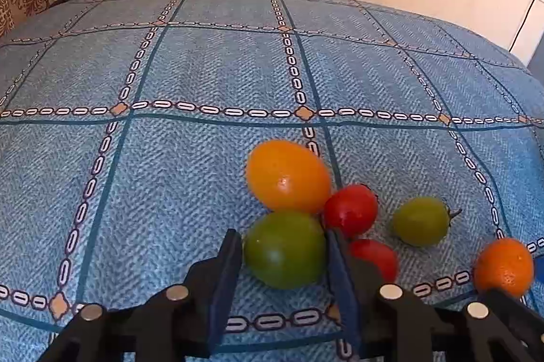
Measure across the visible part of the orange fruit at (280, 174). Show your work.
True size ≈ 4.0 cm
Edge pixels: (245, 172), (330, 179)
Apparent size = √((330 − 245)² + (179 − 172)²) = 85 px
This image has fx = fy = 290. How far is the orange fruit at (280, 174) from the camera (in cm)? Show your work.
Distance from the camera = focal length × true size / apparent size = 290 × 4.0 / 85 = 13.6 cm
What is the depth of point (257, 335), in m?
0.108
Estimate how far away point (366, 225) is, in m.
0.135
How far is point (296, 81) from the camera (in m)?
0.221
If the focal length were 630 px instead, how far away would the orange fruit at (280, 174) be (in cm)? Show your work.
Distance from the camera = focal length × true size / apparent size = 630 × 4.0 / 85 = 29.6 cm
